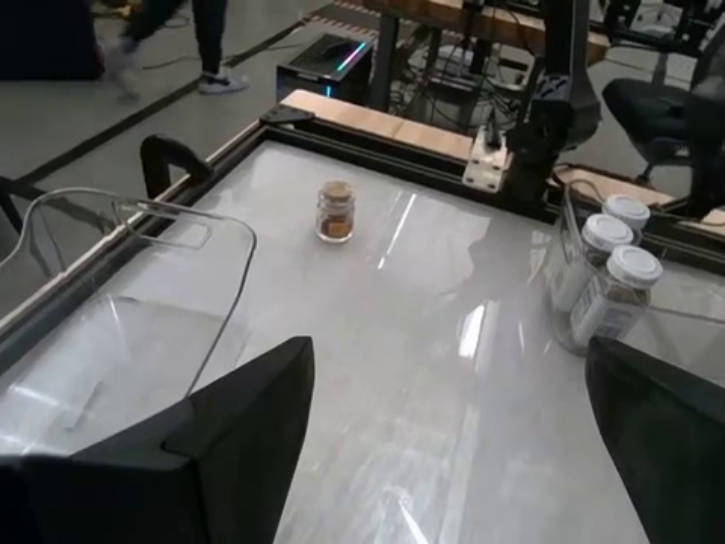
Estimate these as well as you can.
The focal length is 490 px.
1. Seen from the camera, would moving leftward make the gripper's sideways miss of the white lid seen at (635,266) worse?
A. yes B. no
A. yes
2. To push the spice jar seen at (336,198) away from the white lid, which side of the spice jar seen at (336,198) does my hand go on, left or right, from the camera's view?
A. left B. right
B. right
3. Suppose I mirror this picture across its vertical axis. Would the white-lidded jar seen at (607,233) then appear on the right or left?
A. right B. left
B. left
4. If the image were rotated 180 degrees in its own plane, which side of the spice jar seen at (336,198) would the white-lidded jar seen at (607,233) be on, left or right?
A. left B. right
A. left
